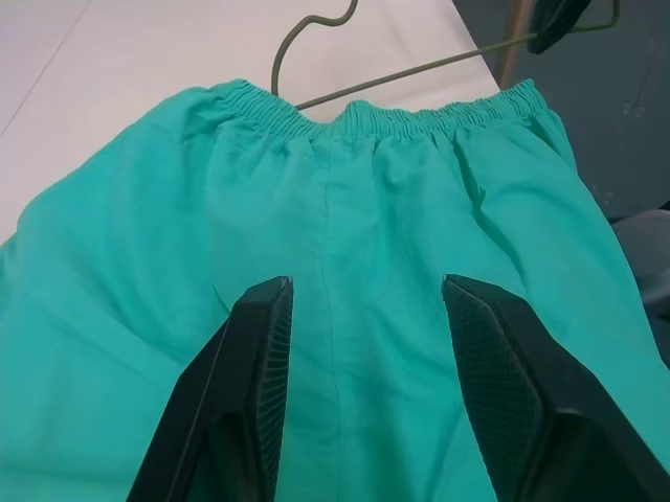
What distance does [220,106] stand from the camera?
0.838 ft

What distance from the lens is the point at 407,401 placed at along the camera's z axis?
0.537ft

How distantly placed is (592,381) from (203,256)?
17.7 cm

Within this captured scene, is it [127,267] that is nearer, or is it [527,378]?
[527,378]

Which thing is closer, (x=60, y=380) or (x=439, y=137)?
(x=60, y=380)

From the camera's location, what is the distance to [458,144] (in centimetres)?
23.6

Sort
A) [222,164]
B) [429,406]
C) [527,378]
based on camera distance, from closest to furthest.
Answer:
1. [527,378]
2. [429,406]
3. [222,164]

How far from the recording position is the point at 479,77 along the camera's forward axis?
1.030 ft

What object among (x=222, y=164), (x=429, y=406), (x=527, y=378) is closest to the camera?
(x=527, y=378)

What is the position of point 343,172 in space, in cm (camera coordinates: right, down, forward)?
(0.5, -4.4, 22.7)

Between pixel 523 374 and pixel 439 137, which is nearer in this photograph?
pixel 523 374

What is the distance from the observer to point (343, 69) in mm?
334

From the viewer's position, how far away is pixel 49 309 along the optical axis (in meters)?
0.182

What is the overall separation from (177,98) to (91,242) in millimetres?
103

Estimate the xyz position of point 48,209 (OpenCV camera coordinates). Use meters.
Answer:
(-0.149, -0.022, 0.212)

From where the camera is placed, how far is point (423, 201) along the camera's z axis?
21.0cm

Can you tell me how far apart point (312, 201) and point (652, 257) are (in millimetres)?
317

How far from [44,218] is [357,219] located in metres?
0.160

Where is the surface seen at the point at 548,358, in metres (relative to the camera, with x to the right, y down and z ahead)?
(0.034, 0.017, 0.066)

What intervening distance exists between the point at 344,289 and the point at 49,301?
13.3cm

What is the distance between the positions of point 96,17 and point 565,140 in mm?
479

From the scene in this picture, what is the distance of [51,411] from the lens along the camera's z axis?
16.3cm

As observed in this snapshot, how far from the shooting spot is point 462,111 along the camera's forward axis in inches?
10.21
